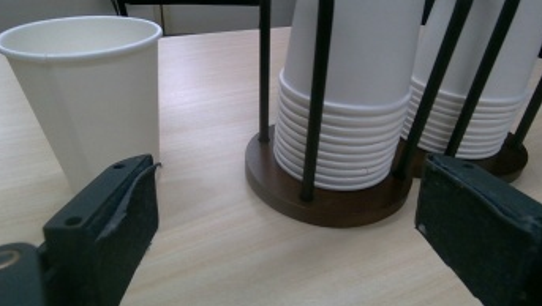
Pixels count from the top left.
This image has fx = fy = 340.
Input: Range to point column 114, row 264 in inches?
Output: 3 in
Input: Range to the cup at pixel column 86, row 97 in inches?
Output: 6 in
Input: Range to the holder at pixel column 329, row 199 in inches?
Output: 8 in
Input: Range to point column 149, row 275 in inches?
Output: 6 in
